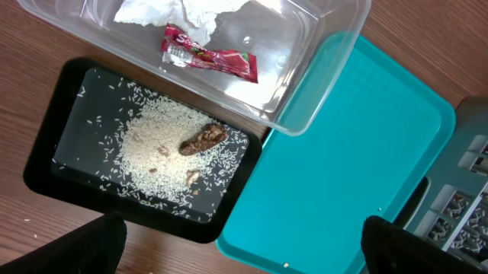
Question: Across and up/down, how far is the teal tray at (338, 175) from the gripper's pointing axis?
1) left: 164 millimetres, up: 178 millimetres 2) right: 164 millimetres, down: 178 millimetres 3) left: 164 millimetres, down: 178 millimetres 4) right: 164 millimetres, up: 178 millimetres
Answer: 2

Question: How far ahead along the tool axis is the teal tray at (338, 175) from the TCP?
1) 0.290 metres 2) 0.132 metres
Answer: 1

